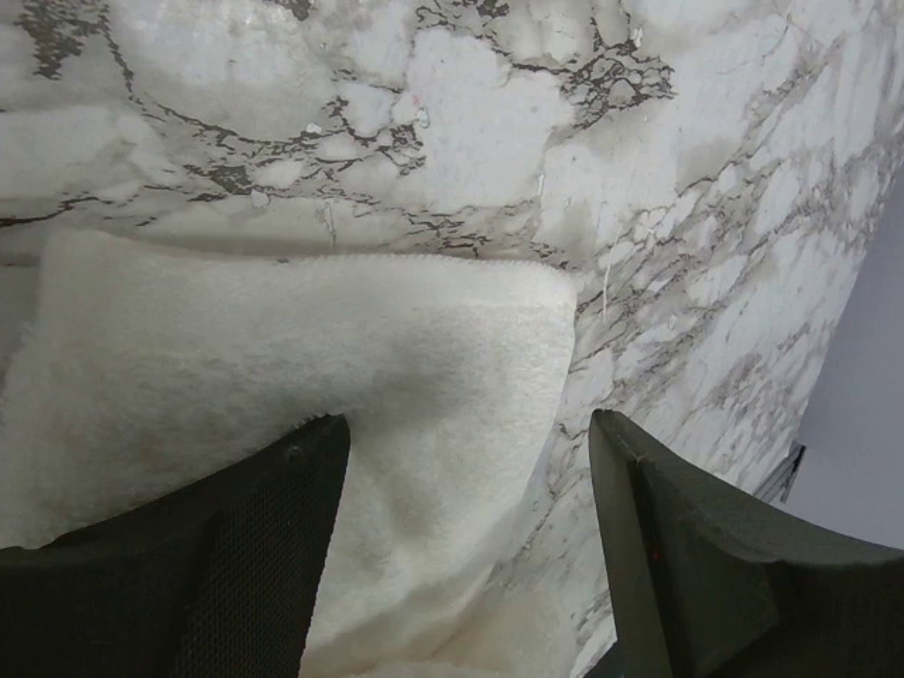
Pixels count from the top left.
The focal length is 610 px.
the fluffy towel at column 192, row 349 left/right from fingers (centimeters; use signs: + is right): -5
